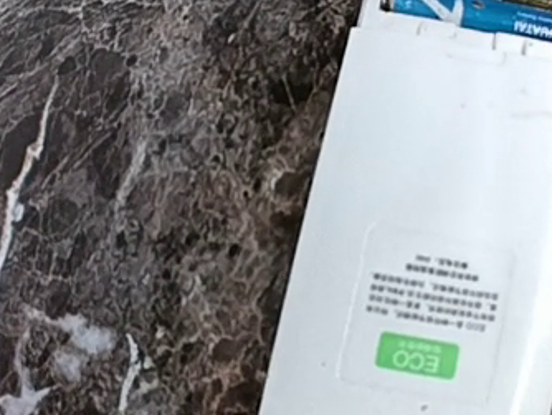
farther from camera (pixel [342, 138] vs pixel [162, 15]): Pixel [162, 15].
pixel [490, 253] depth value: 4 in.
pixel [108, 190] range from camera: 5 in.
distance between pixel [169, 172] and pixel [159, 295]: 1 in.
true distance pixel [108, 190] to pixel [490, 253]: 4 in.
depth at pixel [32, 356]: 5 in.
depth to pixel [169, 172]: 5 in.
